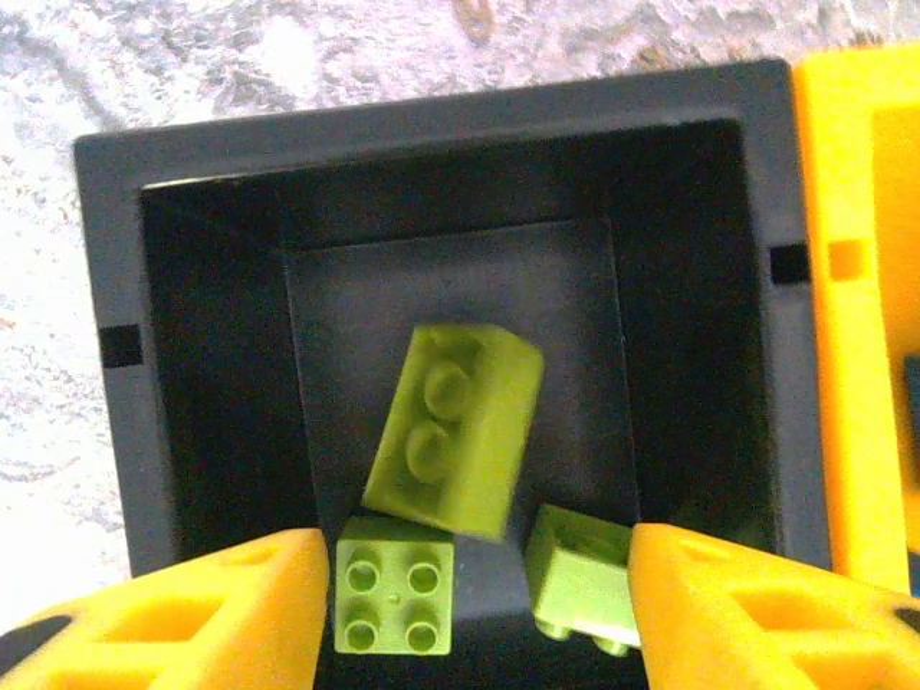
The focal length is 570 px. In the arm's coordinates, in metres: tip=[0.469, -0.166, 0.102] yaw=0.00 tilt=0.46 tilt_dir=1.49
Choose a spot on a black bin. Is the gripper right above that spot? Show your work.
Black bin: at (431, 121)
Spot straight below the gripper: (467, 491)
Gap right in the image ≈ -0.008 m
Gap up in the image ≈ 0.073 m
Image right, in the arm's axes = (cos(yaw), sin(yaw)) = (cos(0.00), sin(0.00)) = (1.000, 0.000)
Image up, in the arm's axes = (-sin(yaw), cos(yaw)) = (0.000, 1.000)
Move = gap right × image right + gap up × image up = -0.008 × (1.000, 0.000) + 0.073 × (0.000, 1.000) = (-0.008, 0.073) m
Target = tip + move = (0.469, -0.166) + (-0.008, 0.073) = (0.461, -0.093) m
Length of the move = √((-0.008)² + 0.073²) = 0.073 m
Lined up (within 0.02 m)? 0.073 ≥ 0.02, so no
